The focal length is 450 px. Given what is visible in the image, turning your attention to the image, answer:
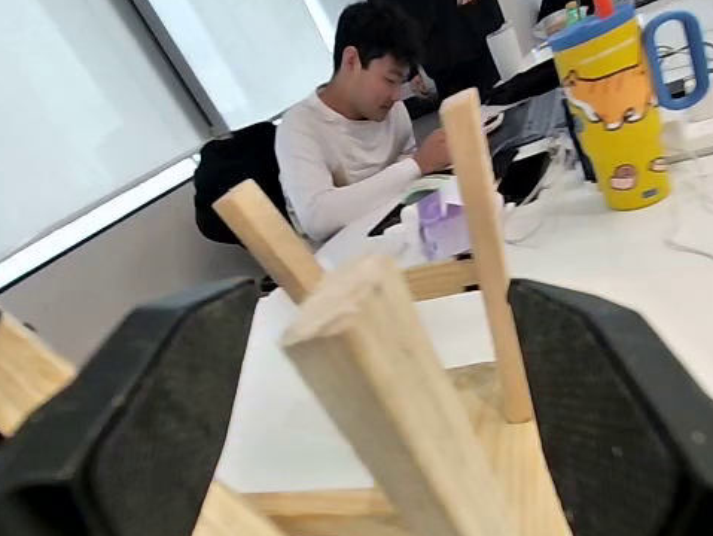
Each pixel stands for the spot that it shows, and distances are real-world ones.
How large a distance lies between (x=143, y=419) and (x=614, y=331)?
0.221 feet

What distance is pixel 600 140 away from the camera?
488 mm

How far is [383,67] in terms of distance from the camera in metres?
1.000

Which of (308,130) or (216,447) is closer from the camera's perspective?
(216,447)

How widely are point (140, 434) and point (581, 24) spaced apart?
1.787ft

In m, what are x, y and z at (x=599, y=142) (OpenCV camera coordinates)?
(0.265, -0.137, 0.491)

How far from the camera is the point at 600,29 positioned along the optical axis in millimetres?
434

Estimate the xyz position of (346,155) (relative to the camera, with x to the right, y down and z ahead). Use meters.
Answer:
(-0.024, -0.269, 1.086)

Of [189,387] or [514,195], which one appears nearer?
[189,387]

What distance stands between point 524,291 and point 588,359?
0.025 m

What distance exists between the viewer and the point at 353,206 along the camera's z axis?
1.000 meters

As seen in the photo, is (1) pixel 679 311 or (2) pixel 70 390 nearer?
(2) pixel 70 390

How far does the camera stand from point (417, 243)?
2.438 feet

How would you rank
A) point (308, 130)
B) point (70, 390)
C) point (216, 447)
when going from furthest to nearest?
1. point (308, 130)
2. point (216, 447)
3. point (70, 390)

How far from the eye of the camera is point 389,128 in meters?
1.155

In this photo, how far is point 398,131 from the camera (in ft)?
3.873

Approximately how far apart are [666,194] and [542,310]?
53.5cm

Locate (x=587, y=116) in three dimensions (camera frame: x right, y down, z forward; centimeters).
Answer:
(24.8, -16.2, 48.4)

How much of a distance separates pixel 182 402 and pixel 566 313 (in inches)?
2.44

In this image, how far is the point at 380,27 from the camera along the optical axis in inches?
38.22

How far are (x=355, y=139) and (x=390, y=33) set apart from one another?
0.780ft

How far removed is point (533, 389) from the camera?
9.0 cm

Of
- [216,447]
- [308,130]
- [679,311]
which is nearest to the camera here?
[216,447]
